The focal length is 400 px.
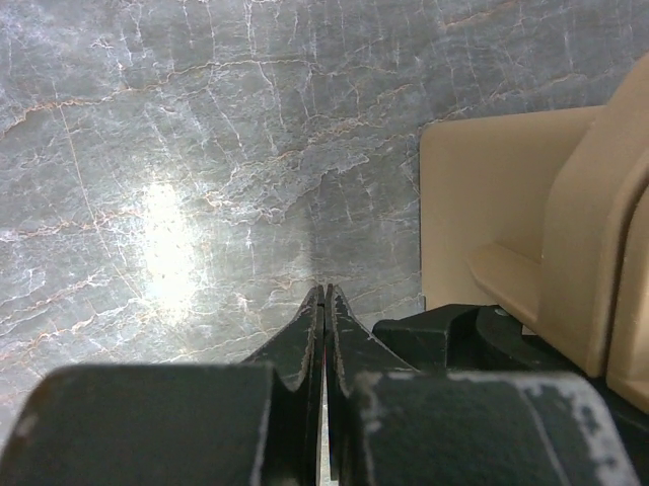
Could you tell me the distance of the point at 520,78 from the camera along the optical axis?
24.3 cm

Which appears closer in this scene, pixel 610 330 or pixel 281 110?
pixel 610 330

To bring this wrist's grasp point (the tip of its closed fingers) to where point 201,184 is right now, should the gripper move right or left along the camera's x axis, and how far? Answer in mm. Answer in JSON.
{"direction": "left", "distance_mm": 71}

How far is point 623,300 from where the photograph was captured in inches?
3.07

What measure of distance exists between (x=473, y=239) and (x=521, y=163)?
46 millimetres

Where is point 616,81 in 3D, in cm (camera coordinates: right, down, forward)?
(18.5, -10.6, 25.5)

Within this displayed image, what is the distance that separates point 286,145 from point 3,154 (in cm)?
14.5

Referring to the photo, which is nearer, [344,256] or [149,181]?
[149,181]

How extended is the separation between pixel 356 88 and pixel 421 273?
0.410ft

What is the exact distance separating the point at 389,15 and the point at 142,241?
0.619 ft

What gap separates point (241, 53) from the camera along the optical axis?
20.9 centimetres

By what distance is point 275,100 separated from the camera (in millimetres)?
219

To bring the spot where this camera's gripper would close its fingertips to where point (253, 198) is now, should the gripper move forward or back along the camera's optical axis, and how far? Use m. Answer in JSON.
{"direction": "forward", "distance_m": 0.083}

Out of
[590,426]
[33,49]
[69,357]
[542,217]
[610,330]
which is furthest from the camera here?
[69,357]

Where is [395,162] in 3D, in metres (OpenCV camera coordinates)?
(0.040, -0.050, 0.243)

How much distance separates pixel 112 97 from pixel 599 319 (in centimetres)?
22.8

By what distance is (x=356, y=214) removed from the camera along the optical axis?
24.7 cm

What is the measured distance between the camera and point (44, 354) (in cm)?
23.5

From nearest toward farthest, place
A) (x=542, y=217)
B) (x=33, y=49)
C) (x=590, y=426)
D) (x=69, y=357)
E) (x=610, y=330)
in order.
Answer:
(x=590, y=426) → (x=610, y=330) → (x=542, y=217) → (x=33, y=49) → (x=69, y=357)

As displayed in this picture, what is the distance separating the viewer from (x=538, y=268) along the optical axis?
132 mm

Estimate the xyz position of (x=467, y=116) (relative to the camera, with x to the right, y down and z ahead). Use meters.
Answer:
(0.084, -0.078, 0.243)

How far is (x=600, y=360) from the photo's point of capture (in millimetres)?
84

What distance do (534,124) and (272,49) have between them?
141 mm

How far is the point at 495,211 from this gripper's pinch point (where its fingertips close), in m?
0.077

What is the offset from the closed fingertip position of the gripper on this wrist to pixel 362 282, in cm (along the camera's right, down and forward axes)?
(2.3, 0.6, 11.2)

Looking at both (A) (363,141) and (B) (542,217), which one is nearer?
(B) (542,217)

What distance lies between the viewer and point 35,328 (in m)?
0.230
